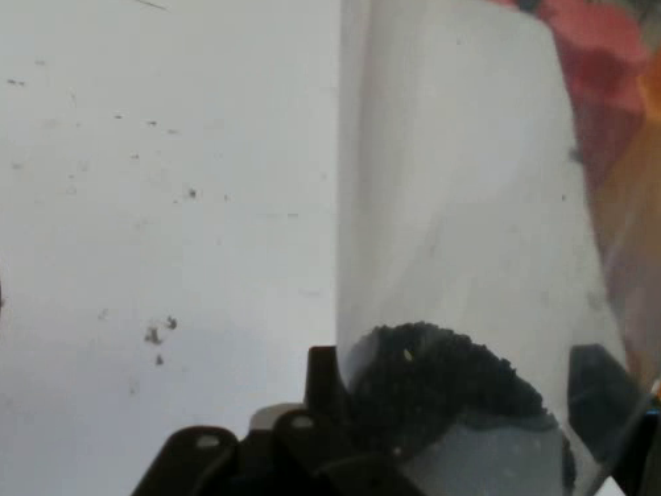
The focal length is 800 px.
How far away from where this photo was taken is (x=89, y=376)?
311mm

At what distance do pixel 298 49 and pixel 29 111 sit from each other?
187 millimetres

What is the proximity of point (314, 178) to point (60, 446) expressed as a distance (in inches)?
8.04

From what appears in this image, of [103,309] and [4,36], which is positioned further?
[4,36]

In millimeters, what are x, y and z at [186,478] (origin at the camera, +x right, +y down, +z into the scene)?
(-22, 35, 121)

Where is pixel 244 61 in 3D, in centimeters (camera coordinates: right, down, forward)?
(-5.3, -11.6, 49.5)

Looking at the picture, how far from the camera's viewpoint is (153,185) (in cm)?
39.5

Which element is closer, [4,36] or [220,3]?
[4,36]

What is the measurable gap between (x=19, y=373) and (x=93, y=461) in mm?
46

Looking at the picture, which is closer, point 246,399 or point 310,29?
point 246,399

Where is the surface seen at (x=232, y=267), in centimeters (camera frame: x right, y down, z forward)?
(-4.6, 0.9, 37.3)

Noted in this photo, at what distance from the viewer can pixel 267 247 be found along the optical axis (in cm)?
38.8

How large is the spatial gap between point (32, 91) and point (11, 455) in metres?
0.21

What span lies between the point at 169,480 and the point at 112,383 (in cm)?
20.2

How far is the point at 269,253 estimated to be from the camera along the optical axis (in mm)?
386

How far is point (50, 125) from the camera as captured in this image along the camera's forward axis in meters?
0.40

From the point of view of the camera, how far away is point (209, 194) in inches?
15.84

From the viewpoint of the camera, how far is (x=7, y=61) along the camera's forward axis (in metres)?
0.43

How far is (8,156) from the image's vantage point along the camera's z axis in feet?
1.25

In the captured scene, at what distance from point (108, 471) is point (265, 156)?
0.667ft

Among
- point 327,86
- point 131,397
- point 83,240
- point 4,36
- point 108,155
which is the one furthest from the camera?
point 327,86

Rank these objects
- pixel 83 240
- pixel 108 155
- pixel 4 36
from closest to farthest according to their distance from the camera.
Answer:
1. pixel 83 240
2. pixel 108 155
3. pixel 4 36

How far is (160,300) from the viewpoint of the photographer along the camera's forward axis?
0.35m
